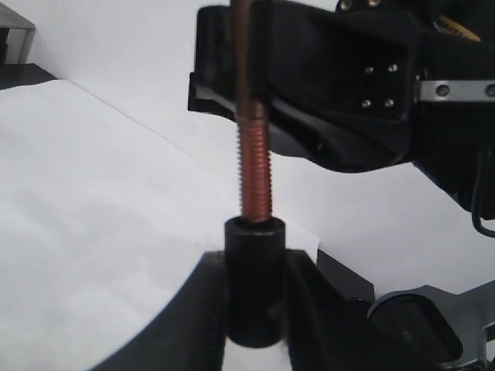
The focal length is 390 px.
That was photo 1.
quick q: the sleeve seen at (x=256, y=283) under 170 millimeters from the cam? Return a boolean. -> true
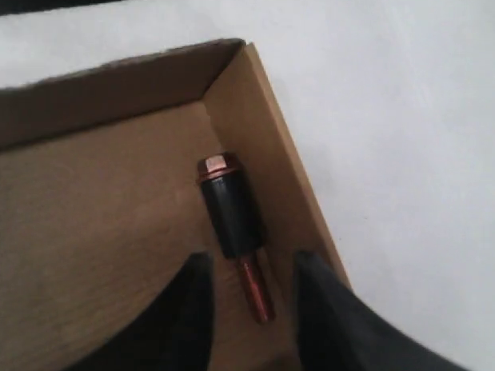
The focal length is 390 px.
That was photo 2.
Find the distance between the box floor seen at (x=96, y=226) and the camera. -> 168 millimeters
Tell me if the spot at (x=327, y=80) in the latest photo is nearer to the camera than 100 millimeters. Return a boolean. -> false
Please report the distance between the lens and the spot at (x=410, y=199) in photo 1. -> 689 millimeters
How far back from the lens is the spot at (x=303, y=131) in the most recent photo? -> 212 millimeters
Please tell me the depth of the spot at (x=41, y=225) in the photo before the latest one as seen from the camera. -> 445 millimeters
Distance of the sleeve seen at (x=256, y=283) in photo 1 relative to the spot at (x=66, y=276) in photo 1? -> 367 millimeters
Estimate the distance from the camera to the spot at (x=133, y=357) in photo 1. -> 68 millimeters
